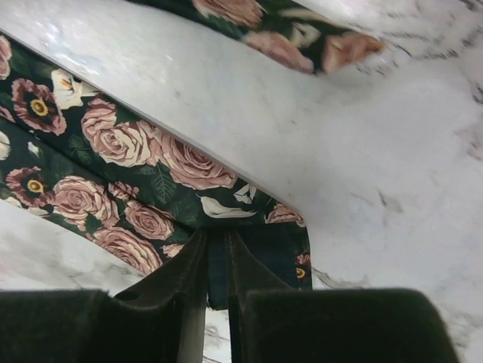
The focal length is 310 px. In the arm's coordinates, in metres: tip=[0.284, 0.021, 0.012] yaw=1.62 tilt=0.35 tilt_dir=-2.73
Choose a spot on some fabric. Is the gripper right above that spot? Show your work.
Fabric: pixel (66, 155)
Spot straight below the gripper: (217, 234)
Gap right in the picture ≈ -0.068 m
Gap up in the picture ≈ 0.037 m
Picture right, in the arm's axes = (cos(yaw), sin(yaw)) = (cos(1.62), sin(1.62)) = (-0.049, 0.999)
Picture up, in the arm's axes = (-sin(yaw), cos(yaw)) = (-0.999, -0.049)
Move = gap right × picture right + gap up × picture up = -0.068 × (-0.049, 0.999) + 0.037 × (-0.999, -0.049) = (-0.034, -0.070) m
Goal = tip + move = (0.284, 0.021) + (-0.034, -0.070) = (0.250, -0.049) m
Length of the move = √((-0.034)² + (-0.070)²) = 0.078 m
Lined up (within 0.02 m)? 0.078 ≥ 0.02, so no
